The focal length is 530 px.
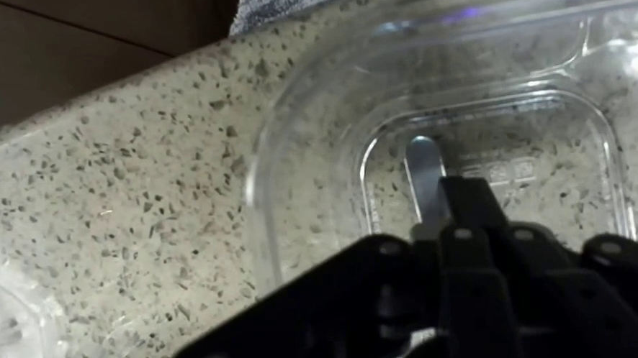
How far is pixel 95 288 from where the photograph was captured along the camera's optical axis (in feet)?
0.704

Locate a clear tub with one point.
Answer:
(555,135)

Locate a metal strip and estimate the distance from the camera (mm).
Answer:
[423,171], 191 mm

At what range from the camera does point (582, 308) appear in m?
0.091

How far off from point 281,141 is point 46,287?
0.356ft

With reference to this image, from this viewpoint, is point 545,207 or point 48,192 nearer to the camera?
point 545,207

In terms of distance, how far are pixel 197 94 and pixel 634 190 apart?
16.4 centimetres

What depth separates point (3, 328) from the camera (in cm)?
20.8

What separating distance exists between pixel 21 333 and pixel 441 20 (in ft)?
0.630

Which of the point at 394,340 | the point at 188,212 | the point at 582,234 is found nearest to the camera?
the point at 394,340

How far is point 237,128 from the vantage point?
200 mm

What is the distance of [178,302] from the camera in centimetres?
21.0

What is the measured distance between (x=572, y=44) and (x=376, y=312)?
4.93 inches

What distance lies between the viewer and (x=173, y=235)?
0.683 ft

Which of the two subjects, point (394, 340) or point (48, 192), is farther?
point (48, 192)

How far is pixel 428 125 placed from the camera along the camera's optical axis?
190 mm

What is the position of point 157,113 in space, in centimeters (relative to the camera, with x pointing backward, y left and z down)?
(-20.4, 6.0, -2.5)

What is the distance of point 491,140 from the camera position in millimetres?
187

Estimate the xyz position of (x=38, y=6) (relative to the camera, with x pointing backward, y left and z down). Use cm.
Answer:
(-57.3, 28.7, -17.9)
